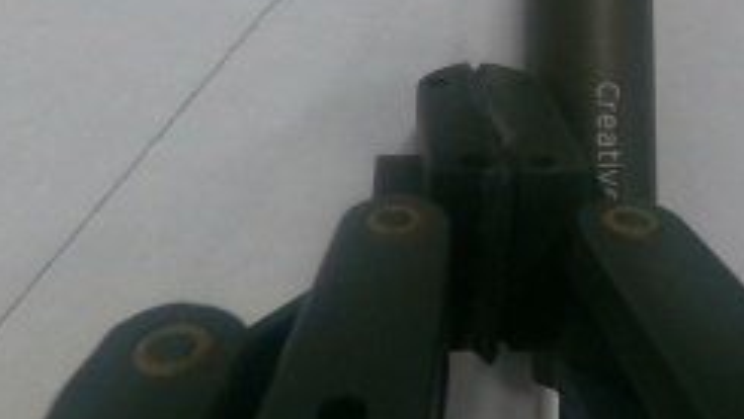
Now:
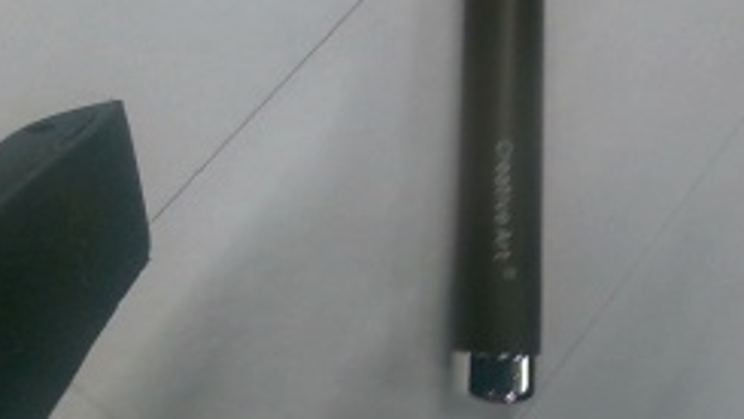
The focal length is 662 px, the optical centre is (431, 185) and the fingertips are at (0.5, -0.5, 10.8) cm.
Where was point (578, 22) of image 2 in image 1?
out of view
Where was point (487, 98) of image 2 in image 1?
[576, 19]
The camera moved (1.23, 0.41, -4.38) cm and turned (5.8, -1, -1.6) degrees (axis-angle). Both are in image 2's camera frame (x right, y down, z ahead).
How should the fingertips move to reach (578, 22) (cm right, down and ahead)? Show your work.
Match in image 1: out of view, so can't triangulate
Depth by eye ≈ 16.7 cm
Right of the camera = (x - centre x) × depth / focal length = (578 - 431) × 16.7 / 662 = 3.7 cm
Down from the camera = (y - centre y) × depth / focal length = (22 - 185) × 16.7 / 662 = -4.1 cm
Offset = (right, down, depth) - fingertips = (3.7, -4.1, 16.7) - (0.5, -0.5, 10.8) = (3.2, -3.6, 5.9) cm
Would closing now pinch that exact spot? no
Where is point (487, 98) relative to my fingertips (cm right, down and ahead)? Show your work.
Match in image 1: (576, 19)
Lens distortion: small
Without the rotation = (576, 19) rotated by (-5.8, 1, 1.6) degrees = (589, 92)
Parallax in x = 589 - 487 = 102 px
Pixels from centre = 589 - 431 = 158 px
Depth = (focal length × move right - pixels from centre × move ahead) / parallax = (662 × 1.23 - 158 × (-4.38)) / 102 = (814.26 - (-692.04)) / 102 = 1506.3 / 102 = 14.8 cm
Right of the camera = (x - centre x) × depth / focal length = (487 - 431) × 14.8 / 662 = 1.3 cm
Down from the camera = (y - centre y) × depth / focal length = (98 - 185) × 14.8 / 662 = -1.9 cm
Offset = (right, down, depth) - fingertips = (1.3, -1.9, 14.8) - (0.5, -0.5, 10.8) = (0.8, -1.4, 4.0) cm
Would closing now pinch that exact spot? no
